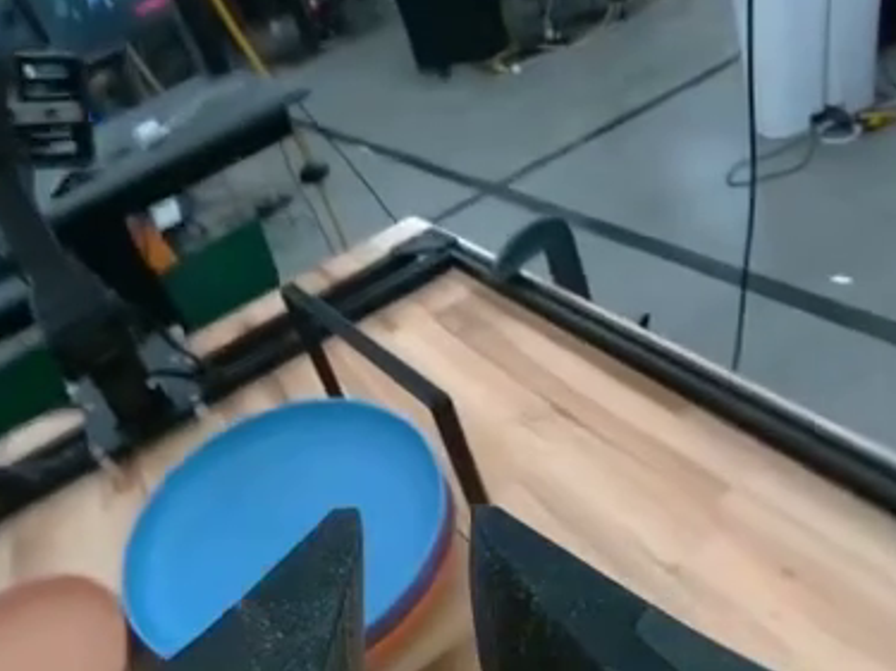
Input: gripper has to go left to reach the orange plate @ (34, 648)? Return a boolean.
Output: true
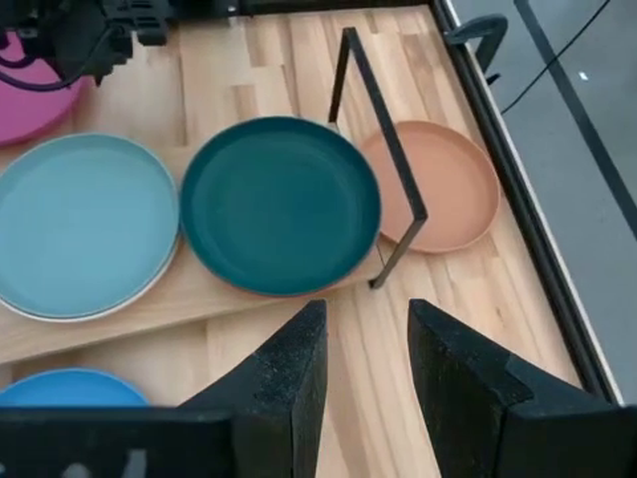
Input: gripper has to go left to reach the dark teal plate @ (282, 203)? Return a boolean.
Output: true
